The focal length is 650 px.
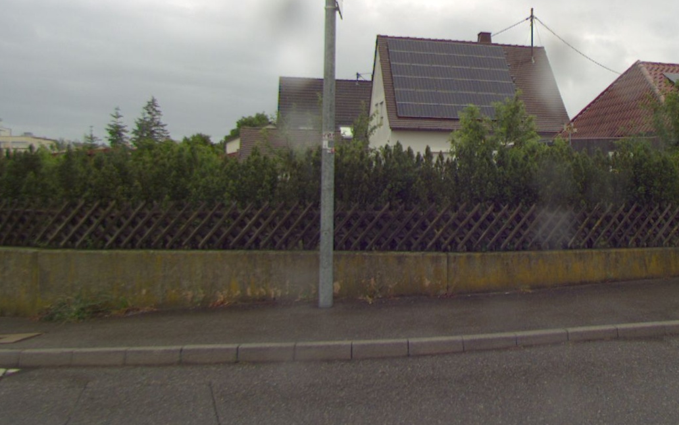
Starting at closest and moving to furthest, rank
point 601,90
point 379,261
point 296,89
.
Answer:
point 379,261 → point 601,90 → point 296,89

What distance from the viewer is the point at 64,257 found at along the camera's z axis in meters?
8.60

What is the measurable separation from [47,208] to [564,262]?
21.8ft

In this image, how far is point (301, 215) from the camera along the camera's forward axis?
8162mm

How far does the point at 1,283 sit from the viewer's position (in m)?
8.92

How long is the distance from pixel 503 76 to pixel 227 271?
2701 cm

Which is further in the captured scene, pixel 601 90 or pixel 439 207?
pixel 601 90

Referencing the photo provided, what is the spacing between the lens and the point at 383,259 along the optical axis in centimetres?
794

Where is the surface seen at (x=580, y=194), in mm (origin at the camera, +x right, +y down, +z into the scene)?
(3242, -213, 8433)

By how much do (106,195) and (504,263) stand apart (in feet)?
16.3

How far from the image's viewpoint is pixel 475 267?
25.8 feet

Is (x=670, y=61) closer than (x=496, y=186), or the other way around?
(x=496, y=186)

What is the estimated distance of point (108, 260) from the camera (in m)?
8.48

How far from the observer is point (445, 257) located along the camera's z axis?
25.6 feet

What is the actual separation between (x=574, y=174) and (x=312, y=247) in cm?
350

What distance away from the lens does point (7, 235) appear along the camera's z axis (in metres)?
8.99

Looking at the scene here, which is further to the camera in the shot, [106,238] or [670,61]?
[670,61]

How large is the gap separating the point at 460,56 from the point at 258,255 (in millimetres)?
26908

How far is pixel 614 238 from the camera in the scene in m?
8.65

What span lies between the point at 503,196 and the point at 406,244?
4.60 feet

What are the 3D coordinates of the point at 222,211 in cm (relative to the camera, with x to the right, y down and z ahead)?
(-139, -2, 834)

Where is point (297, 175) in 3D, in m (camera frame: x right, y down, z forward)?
(-0.51, -0.46, 8.61)

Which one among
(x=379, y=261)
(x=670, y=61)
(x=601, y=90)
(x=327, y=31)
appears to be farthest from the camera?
(x=601, y=90)
